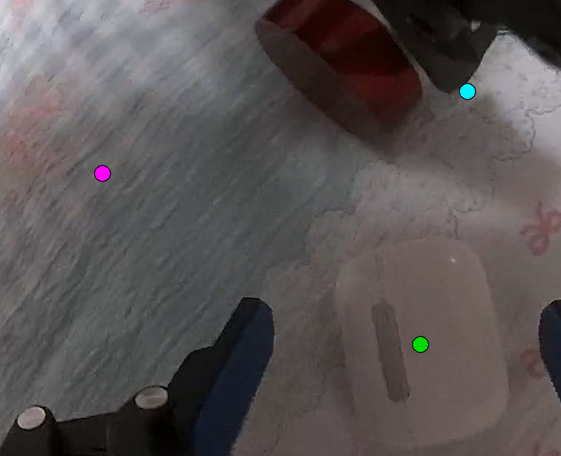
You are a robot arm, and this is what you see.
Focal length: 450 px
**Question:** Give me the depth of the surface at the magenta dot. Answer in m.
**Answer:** 0.14 meters.

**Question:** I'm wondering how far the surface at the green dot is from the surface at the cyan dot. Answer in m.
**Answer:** 0.07 meters.

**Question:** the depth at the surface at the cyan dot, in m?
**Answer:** 0.11 meters.

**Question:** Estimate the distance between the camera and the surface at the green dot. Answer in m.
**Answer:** 0.11 meters.

